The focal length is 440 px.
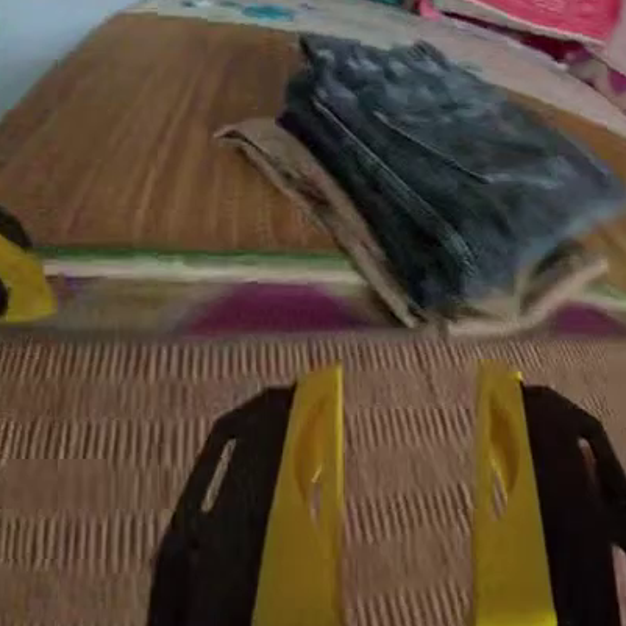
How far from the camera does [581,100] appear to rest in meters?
1.38

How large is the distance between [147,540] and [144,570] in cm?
1.9

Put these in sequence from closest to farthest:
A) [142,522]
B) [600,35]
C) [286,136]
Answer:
[142,522] < [286,136] < [600,35]

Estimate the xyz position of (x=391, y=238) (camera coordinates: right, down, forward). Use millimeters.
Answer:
(71, -71, 408)

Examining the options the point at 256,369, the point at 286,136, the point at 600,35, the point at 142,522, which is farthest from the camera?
the point at 600,35

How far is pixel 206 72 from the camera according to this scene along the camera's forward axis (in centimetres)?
73.4

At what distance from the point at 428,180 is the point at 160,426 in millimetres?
328

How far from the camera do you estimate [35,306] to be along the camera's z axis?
34.1cm

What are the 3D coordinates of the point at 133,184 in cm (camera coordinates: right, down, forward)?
(-20.1, -14.2, 47.2)

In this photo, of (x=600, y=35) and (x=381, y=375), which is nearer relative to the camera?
(x=381, y=375)

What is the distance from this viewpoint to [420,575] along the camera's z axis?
247mm

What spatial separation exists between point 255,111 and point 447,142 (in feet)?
1.00

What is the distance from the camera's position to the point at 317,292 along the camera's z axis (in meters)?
0.41

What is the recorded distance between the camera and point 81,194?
45.0cm

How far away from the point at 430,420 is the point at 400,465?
49 mm

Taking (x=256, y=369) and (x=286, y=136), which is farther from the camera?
(x=286, y=136)

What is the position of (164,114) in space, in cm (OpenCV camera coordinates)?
(-21.8, -28.0, 59.7)

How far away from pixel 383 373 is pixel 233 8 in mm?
1304

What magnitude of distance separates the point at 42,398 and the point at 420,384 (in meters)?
0.29

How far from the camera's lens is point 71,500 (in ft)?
0.82

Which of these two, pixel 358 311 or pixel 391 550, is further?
pixel 358 311

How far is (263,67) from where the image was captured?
79.4cm

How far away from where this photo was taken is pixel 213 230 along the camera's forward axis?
1.438 ft
